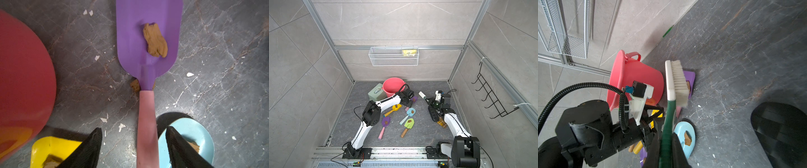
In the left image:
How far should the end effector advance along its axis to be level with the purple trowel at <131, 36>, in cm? 6.4 centimetres
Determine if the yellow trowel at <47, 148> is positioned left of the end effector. yep
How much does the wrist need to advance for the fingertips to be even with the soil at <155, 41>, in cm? 5.5 centimetres
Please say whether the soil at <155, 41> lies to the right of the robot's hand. yep
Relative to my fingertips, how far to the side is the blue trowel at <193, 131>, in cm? right: 7.6 centimetres
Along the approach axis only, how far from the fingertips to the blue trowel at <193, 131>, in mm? 17 millimetres
